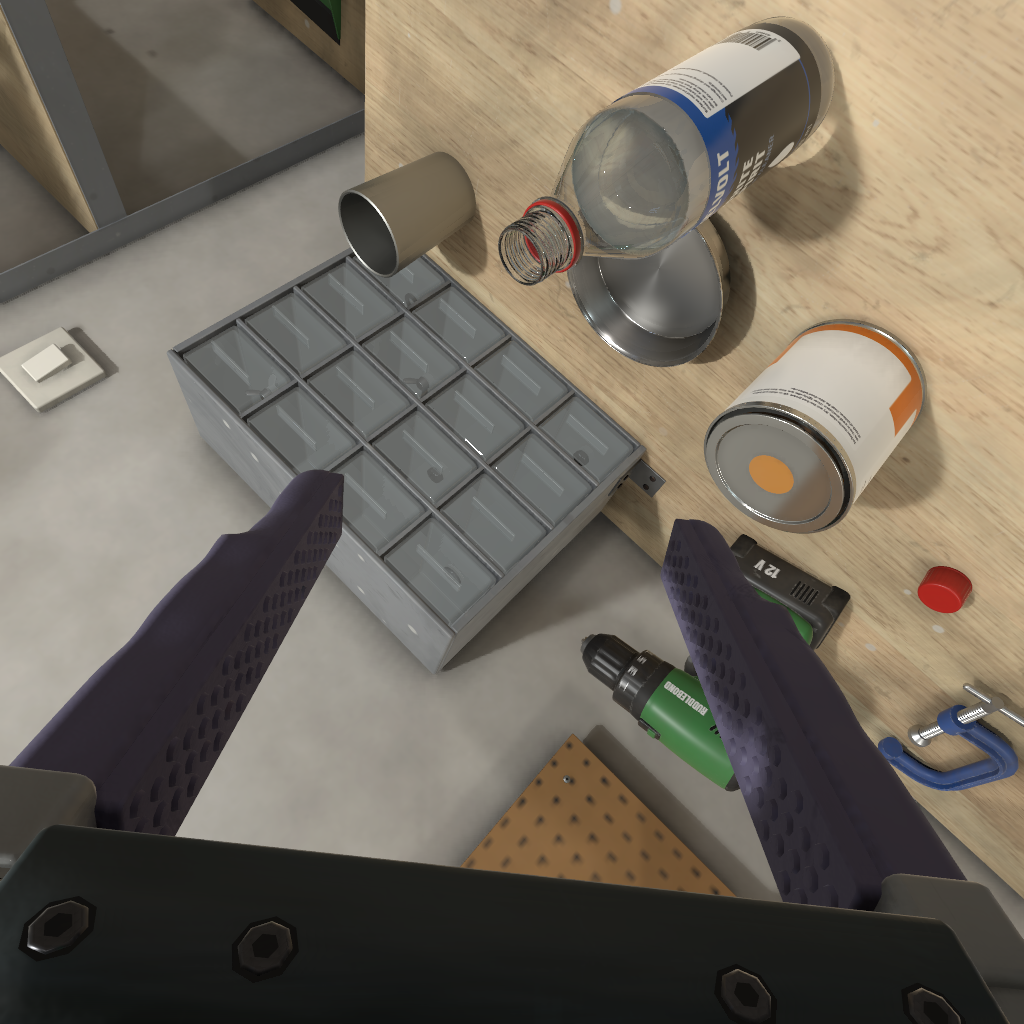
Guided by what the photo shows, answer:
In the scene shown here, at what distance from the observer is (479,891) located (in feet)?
0.187

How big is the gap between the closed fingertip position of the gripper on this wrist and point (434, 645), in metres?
0.506

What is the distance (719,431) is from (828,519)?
0.093m

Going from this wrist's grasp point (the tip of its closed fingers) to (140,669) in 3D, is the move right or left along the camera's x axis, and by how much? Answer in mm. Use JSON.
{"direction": "left", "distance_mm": 48}

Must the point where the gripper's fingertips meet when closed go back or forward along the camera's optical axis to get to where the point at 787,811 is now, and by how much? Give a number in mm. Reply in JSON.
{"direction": "back", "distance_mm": 75}

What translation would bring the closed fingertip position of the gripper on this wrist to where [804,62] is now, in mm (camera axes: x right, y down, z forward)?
(163, -253, 206)

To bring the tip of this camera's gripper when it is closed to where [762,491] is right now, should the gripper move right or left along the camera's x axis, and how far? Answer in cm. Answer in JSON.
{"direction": "right", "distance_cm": 17.9}

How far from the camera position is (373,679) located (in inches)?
28.79

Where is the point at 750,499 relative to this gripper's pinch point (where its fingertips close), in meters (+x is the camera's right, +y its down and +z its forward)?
(0.175, -0.013, 0.324)

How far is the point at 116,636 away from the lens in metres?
0.699

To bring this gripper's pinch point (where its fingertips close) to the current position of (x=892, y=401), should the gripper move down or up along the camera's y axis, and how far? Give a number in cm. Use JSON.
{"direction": "up", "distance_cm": 7.7}

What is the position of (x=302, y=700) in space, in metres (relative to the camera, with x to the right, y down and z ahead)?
(-0.220, 0.198, 0.708)

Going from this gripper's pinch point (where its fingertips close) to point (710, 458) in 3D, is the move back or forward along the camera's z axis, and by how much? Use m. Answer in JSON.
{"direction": "forward", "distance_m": 0.324}

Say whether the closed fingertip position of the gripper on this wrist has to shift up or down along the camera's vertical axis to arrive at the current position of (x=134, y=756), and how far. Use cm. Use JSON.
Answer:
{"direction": "down", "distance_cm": 2.5}

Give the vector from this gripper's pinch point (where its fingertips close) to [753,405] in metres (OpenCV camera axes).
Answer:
(0.159, -0.073, 0.272)

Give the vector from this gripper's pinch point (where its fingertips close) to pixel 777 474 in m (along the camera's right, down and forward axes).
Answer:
(0.182, -0.029, 0.291)

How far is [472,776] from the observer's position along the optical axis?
71.0cm

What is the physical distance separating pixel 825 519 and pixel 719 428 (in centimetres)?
9.3

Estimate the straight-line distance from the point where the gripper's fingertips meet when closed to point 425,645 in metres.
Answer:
0.533

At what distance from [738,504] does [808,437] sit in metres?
0.093
